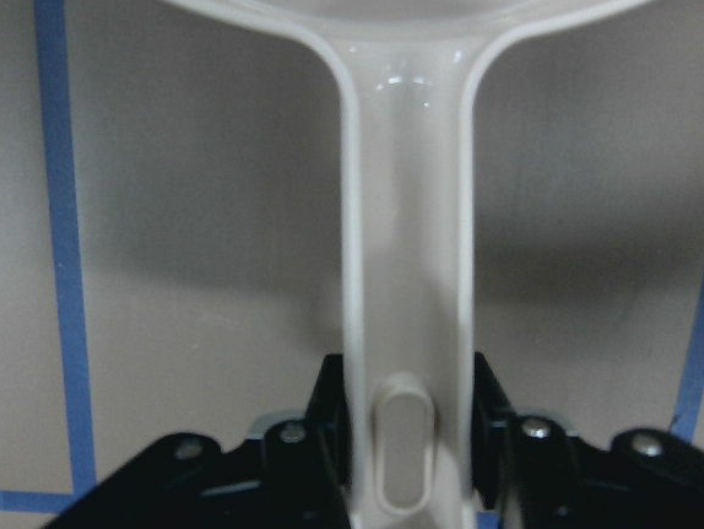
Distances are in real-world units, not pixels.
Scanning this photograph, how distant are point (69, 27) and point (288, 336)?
0.433 feet

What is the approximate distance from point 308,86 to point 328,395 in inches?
4.51

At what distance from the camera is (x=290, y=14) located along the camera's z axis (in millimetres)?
174

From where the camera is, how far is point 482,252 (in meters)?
0.207

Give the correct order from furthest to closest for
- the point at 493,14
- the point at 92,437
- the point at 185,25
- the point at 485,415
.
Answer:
the point at 92,437 → the point at 185,25 → the point at 493,14 → the point at 485,415

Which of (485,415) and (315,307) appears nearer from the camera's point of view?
(485,415)

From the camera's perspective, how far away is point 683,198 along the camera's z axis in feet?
0.668

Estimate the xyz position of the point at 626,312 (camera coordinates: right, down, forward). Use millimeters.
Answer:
(102, 18, 210)

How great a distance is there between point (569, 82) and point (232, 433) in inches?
7.03

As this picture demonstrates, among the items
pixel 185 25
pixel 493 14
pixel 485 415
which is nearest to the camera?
pixel 485 415

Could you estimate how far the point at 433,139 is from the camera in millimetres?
160

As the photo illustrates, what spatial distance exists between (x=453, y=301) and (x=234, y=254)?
0.090 m

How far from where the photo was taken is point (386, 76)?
0.162 meters

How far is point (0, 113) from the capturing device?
0.658 ft

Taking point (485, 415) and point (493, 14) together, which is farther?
point (493, 14)

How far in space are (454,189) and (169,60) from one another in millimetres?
112

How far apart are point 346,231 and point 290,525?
82 mm

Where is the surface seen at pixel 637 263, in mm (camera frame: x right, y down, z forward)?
(105, 0, 207)

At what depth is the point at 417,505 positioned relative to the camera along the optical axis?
6.06 inches

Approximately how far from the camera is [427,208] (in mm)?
160

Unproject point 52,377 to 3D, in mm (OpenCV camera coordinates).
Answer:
(-114, 43, 216)

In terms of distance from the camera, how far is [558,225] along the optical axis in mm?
205
